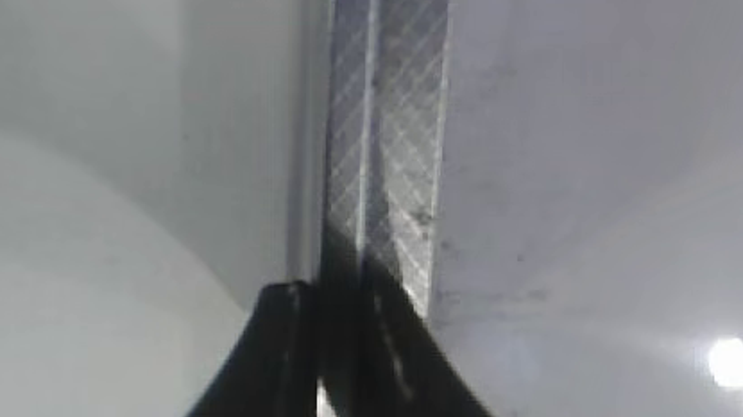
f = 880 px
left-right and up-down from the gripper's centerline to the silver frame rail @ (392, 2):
right by 0.7cm, up by 4.9cm
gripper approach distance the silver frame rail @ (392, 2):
1.2cm
